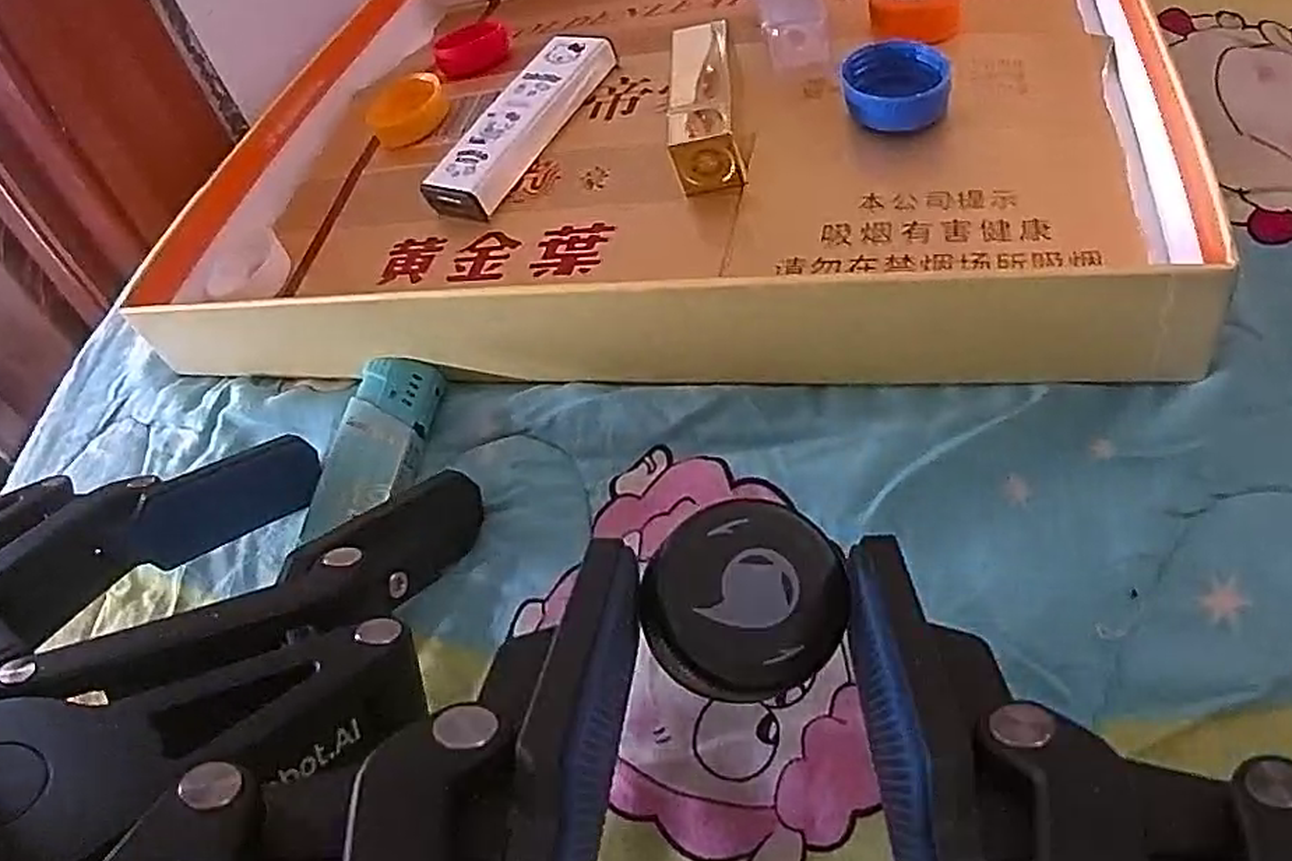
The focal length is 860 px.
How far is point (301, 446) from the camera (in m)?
0.192
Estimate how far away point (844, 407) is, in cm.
17.5
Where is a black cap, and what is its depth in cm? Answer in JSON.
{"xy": [743, 597], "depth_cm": 11.0}
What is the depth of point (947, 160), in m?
0.220
